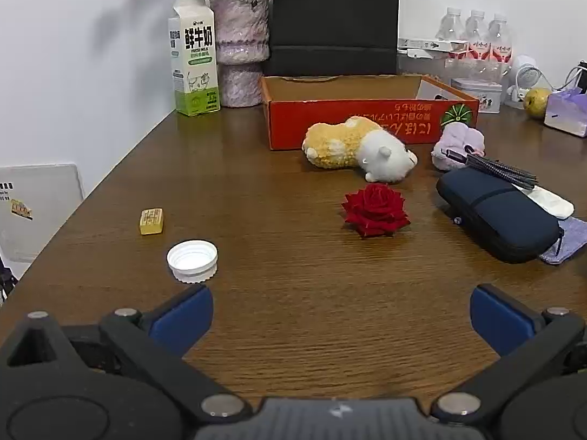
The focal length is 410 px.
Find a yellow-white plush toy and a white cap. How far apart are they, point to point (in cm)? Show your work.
Yellow-white plush toy: pixel (361, 150), depth ~ 48.1 cm
White cap: pixel (193, 259), depth ~ 29.8 cm
Gap across the image ~ 17.2 cm
Depth gap = 48.1 - 29.8 = 18.3 cm
Total distance = sqrt(gap across the image**2 + depth gap**2) = sqrt(17.2**2 + 18.3**2) = 25.1 cm
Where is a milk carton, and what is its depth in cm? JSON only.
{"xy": [194, 58], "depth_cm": 70.8}
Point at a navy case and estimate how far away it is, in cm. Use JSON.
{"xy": [499, 215], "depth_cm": 34.9}
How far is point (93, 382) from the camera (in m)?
0.056
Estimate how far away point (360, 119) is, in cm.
51.1
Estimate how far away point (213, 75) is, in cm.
74.9
